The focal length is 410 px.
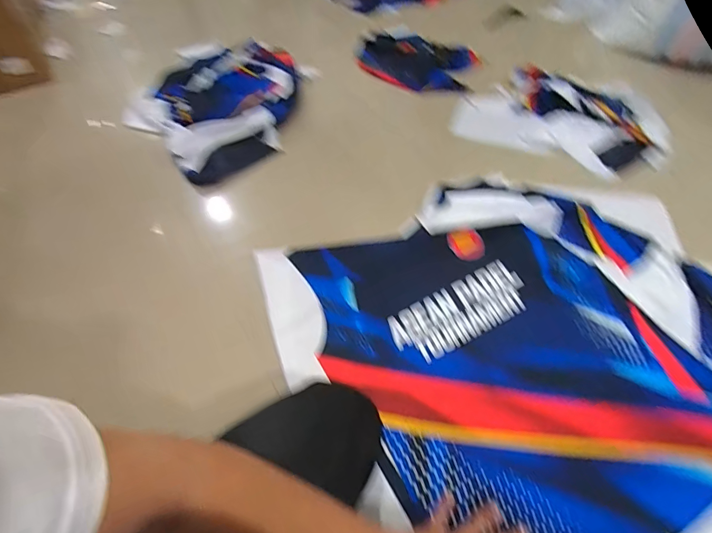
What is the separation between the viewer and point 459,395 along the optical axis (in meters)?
0.674

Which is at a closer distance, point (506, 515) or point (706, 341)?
point (506, 515)

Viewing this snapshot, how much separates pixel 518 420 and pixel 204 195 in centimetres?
83.9

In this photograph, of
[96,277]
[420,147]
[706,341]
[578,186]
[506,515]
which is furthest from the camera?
[420,147]

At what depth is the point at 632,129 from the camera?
1025 mm

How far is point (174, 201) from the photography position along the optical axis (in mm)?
1047

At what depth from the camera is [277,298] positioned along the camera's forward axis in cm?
75.1

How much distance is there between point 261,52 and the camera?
51.99 inches

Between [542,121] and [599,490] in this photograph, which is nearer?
[599,490]

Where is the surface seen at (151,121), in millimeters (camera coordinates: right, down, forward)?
(-558, -396, 1109)

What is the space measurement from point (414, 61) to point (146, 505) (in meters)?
1.506

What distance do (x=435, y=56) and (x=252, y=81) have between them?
658 mm

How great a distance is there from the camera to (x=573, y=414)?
64.4 centimetres

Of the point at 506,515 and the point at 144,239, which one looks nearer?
the point at 506,515

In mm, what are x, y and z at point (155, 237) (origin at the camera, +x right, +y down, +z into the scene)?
(-518, -76, 1052)

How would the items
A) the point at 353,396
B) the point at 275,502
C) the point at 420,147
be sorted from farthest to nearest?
the point at 420,147, the point at 353,396, the point at 275,502

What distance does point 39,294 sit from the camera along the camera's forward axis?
0.906m

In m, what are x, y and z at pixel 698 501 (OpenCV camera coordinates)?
(0.457, 0.314, 0.543)

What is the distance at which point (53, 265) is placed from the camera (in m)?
0.923

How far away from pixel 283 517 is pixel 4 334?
875 mm

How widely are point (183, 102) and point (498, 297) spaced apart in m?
0.978

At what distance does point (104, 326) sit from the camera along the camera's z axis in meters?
0.977

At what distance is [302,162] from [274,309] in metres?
0.529
